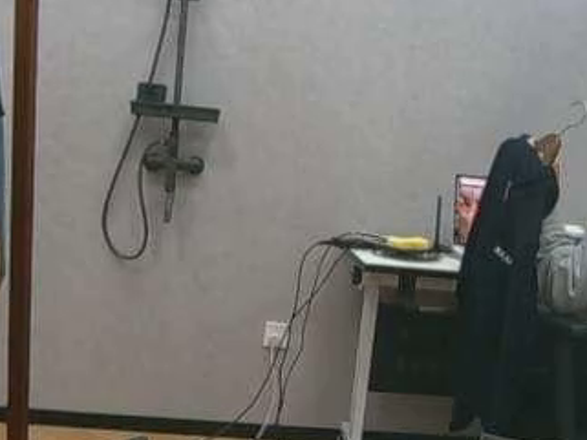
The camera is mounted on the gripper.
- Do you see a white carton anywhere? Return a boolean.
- False
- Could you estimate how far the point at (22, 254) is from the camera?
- 1.58 m
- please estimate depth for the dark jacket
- 1.62 m
